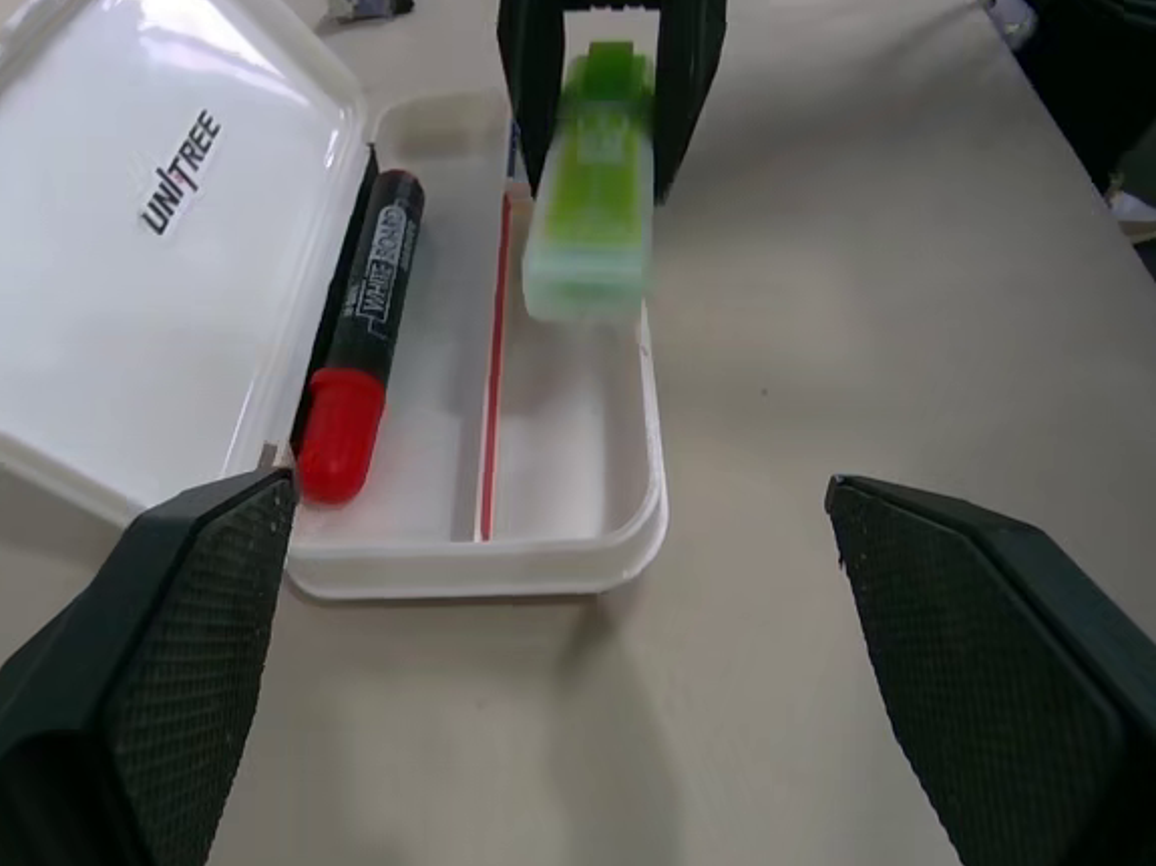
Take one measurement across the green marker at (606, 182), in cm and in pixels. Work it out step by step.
Physical span: about 2.7 cm
Edges: (542, 180), (653, 184)
Apparent span = sqrt((653 - 542)^2 + (184 - 180)^2) = 111 px
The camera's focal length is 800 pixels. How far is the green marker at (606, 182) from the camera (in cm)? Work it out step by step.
Distance from the camera = focal length * physical span / apparent span = 800 * 2.7 / 111 = 19.5 cm
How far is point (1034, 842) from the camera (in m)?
0.064
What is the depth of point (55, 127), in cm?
18.0
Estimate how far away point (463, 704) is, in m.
0.158
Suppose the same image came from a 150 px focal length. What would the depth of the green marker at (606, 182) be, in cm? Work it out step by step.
Distance from the camera = focal length * physical span / apparent span = 150 * 2.7 / 111 = 3.6 cm
